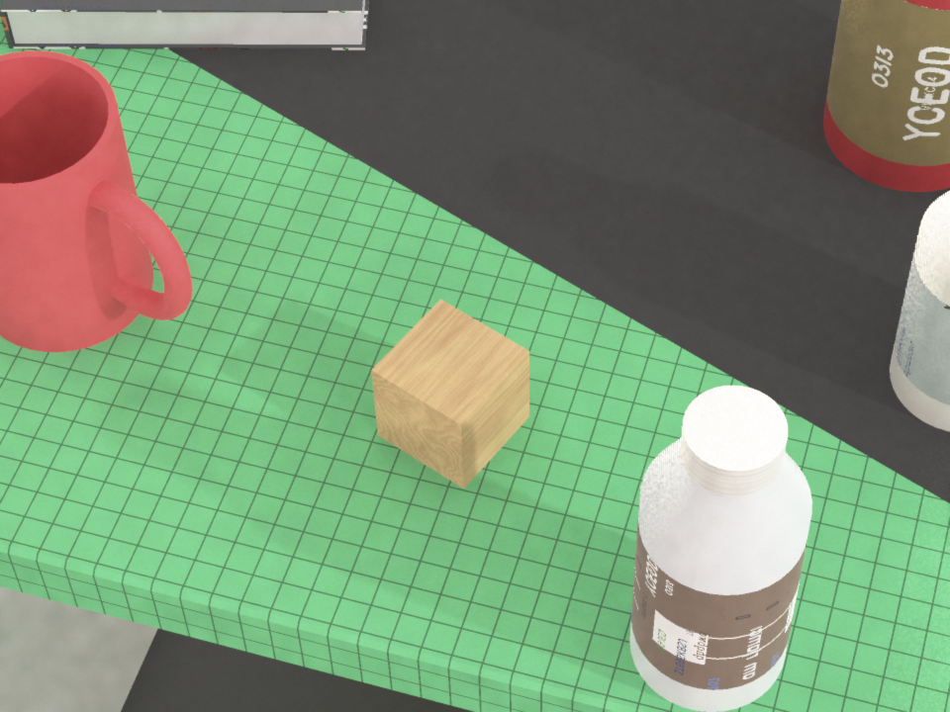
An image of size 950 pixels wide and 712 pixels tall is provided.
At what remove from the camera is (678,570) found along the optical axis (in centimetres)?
63.9

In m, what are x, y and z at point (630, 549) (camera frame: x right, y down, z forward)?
(0.053, 0.066, 0.738)

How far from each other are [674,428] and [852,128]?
14.6cm

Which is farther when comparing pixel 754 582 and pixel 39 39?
pixel 39 39

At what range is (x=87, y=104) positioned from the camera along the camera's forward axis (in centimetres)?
77.3

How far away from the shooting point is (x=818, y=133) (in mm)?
853

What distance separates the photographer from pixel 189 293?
0.754 meters

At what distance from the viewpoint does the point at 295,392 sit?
0.781 m

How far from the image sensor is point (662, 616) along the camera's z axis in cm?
66.6

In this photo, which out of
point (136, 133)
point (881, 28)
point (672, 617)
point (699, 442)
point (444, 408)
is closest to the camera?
point (699, 442)

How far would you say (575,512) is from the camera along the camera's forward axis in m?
0.747

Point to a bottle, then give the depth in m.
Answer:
(719, 554), 0.629 m

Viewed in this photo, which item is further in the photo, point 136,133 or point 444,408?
point 136,133

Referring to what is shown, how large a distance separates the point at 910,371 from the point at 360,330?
7.87 inches

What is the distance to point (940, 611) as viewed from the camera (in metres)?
0.720

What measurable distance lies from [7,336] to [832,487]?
30.5 centimetres

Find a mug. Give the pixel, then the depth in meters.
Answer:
[74,213], 0.741 meters

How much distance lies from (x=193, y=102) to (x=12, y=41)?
84 mm

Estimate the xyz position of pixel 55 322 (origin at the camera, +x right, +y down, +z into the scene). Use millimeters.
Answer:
(-152, -12, 781)
